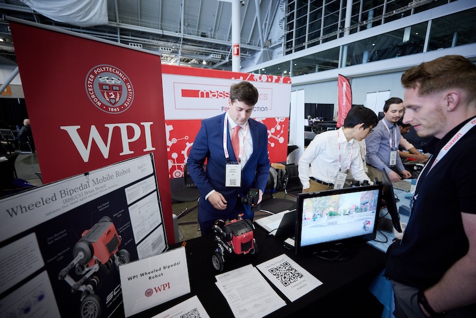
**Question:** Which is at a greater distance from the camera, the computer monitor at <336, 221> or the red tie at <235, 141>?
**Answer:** Probably the red tie.

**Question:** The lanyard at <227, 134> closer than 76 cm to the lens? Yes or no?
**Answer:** no

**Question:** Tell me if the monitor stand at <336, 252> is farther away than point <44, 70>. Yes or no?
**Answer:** yes

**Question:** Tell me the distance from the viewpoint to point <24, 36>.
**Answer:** The camera is 103.0 cm from point <24, 36>.

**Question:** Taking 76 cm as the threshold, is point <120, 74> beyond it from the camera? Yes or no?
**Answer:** yes

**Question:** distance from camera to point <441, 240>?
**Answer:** Around 89.9 cm.

